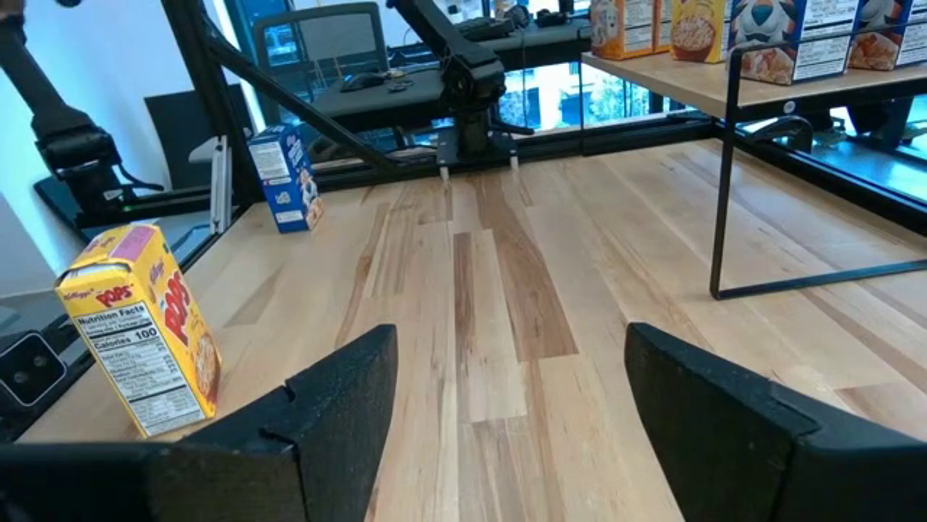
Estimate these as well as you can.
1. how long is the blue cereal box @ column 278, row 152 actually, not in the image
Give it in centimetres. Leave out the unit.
12.7
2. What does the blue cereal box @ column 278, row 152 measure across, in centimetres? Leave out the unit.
6.3
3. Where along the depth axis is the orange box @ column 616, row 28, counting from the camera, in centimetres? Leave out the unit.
52.6
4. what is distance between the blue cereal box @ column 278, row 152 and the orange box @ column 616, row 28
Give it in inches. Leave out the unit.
16.3
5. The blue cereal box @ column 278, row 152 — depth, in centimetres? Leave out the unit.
55.4
